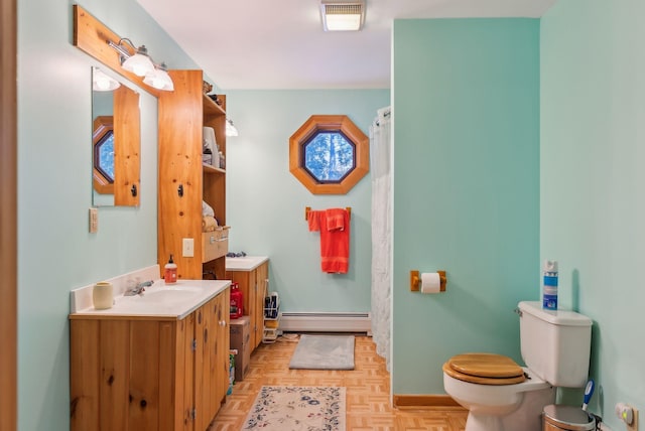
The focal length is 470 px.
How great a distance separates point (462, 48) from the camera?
2.86 metres

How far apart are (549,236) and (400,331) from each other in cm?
104

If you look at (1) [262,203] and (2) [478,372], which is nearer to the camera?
(2) [478,372]

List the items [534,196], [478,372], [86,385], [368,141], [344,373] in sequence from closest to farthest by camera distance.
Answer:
[86,385], [478,372], [534,196], [344,373], [368,141]

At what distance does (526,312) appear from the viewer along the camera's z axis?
8.25 feet

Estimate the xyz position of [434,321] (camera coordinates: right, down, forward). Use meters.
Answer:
(0.69, 0.65, 2.88)

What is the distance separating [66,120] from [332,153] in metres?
2.96

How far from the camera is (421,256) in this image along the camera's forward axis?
289 centimetres

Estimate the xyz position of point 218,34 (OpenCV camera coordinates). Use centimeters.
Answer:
(-69, -120, 311)

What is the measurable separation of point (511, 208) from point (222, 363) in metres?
1.94

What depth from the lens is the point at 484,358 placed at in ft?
8.25

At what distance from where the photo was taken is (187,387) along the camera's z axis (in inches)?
81.6

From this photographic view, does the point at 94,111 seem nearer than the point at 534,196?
Yes

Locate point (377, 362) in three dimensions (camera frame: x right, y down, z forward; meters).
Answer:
(0.44, 1.17, 3.74)

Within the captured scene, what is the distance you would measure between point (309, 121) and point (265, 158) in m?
0.56

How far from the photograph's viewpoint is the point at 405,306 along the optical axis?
9.48 ft

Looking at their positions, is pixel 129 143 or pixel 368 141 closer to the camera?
pixel 129 143

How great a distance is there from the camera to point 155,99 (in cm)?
282

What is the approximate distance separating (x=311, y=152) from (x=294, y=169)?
0.27 m

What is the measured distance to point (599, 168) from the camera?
217cm

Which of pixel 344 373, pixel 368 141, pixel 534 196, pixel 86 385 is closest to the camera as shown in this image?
pixel 86 385

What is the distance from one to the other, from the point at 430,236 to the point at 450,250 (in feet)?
0.49

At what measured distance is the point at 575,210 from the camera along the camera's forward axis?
2393mm
